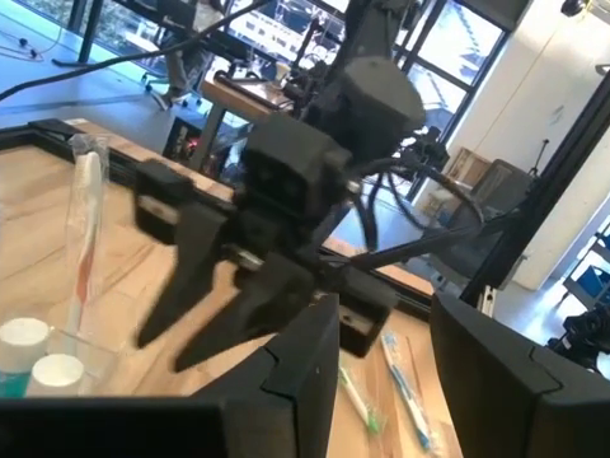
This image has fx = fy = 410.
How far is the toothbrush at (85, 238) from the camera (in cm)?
29.4
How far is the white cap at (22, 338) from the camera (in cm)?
20.9
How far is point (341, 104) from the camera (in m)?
0.27
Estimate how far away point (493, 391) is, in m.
0.07
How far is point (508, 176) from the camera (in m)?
2.90
